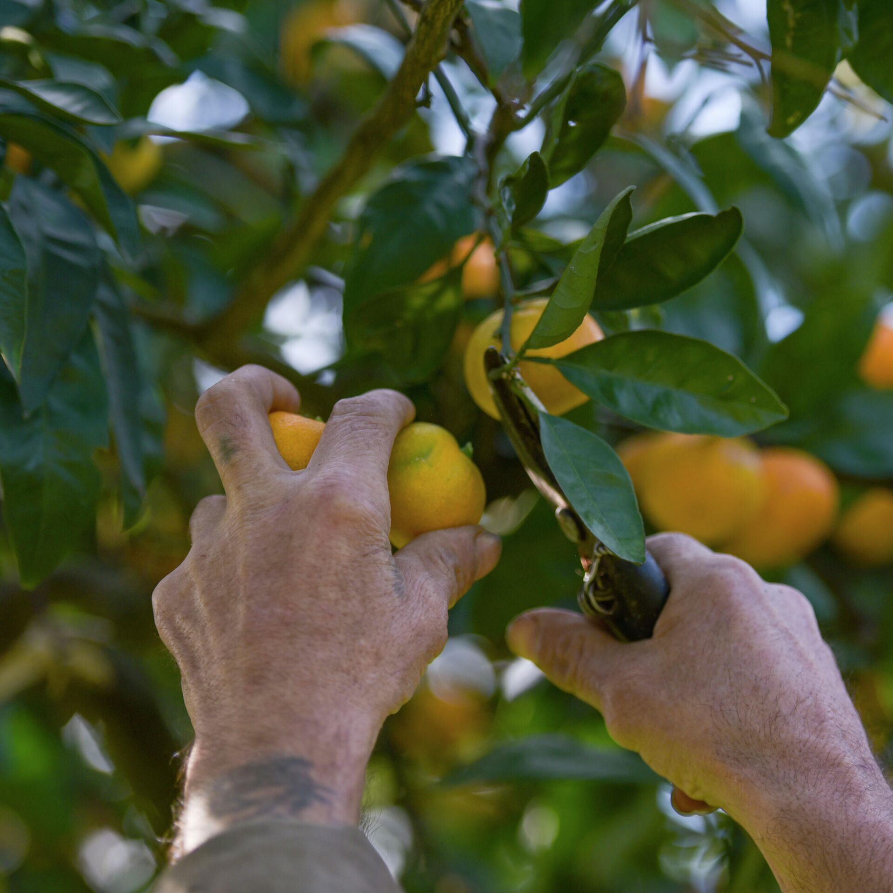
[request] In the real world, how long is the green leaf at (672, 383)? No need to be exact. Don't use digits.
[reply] Nine centimetres
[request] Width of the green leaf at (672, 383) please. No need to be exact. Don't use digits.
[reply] Three centimetres
